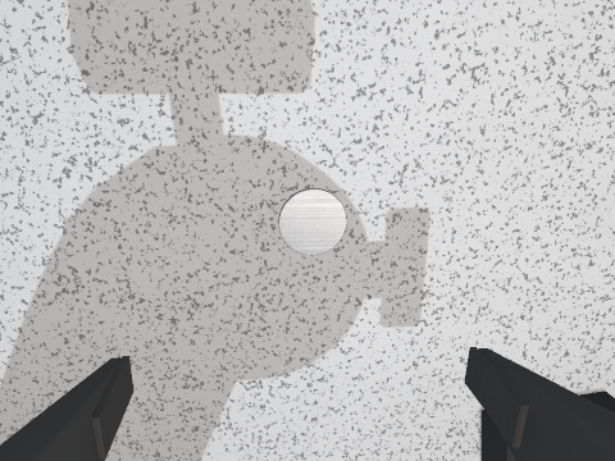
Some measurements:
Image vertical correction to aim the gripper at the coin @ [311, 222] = up
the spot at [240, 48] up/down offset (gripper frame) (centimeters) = up by 7.8
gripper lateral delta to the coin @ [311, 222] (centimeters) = right by 0.8
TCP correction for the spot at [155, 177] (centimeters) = left by 4.2, up by 4.0
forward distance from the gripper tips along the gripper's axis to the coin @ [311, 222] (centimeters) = 4.1
